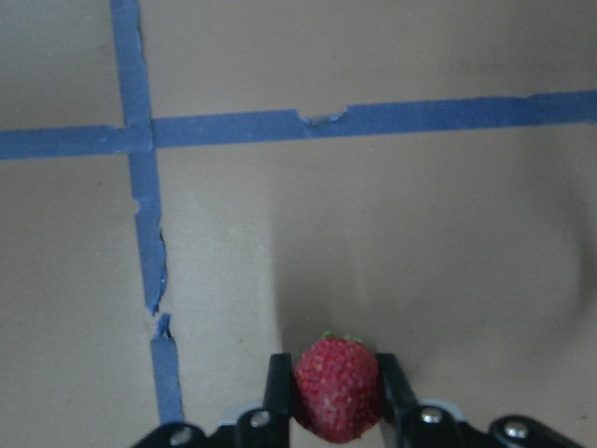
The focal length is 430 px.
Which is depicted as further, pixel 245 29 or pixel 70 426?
pixel 70 426

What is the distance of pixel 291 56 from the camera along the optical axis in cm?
14.1

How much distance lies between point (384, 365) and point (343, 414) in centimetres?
2.6

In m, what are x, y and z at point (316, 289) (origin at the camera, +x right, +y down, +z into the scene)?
(0.006, 0.023, 0.153)

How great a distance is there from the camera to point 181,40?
142mm

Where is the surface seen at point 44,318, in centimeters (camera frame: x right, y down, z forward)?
(-9.6, 3.5, 16.1)

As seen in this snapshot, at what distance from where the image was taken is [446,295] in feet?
0.493

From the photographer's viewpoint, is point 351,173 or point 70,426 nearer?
point 351,173

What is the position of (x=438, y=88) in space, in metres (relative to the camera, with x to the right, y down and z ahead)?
(0.045, -0.044, 0.139)

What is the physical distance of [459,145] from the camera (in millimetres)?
142

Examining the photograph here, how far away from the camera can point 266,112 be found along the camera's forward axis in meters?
0.144

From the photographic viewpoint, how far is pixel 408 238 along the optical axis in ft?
0.485

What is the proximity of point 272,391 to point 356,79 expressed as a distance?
0.332 feet

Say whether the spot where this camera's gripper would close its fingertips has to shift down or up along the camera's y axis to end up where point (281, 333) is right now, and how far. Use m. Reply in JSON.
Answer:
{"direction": "up", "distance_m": 0.019}

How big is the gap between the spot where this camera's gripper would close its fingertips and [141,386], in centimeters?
7.2

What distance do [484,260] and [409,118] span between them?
5.5cm

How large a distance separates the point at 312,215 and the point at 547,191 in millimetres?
78

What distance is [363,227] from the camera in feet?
0.487

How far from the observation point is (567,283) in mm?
147

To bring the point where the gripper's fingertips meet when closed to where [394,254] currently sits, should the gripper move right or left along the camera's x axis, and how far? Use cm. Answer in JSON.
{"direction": "right", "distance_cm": 2.0}

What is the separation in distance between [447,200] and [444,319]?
42 millimetres

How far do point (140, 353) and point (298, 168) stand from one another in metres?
0.090

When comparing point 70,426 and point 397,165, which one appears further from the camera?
point 70,426

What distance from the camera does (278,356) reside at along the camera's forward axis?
0.511ft

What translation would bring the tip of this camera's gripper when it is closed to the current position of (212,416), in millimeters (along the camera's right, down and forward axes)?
(-45, 15, 4)
